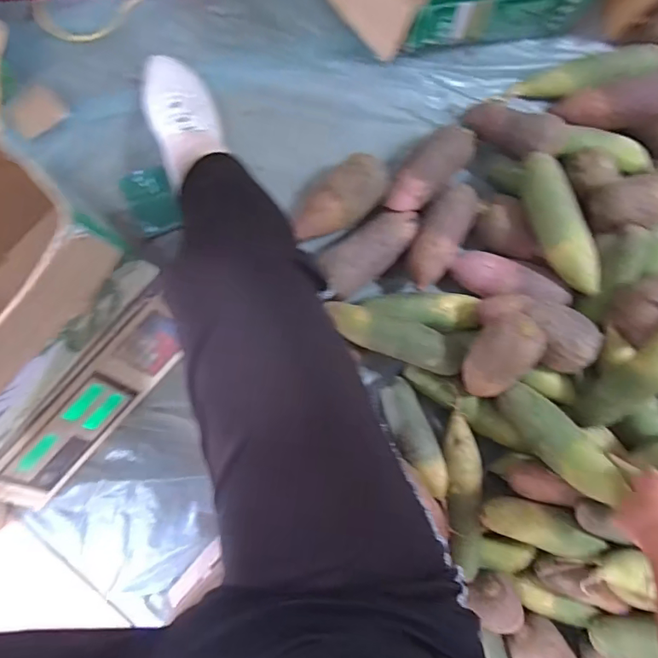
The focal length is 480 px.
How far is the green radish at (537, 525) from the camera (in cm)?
63.8
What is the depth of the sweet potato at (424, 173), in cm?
67.9
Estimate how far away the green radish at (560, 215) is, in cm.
66.8
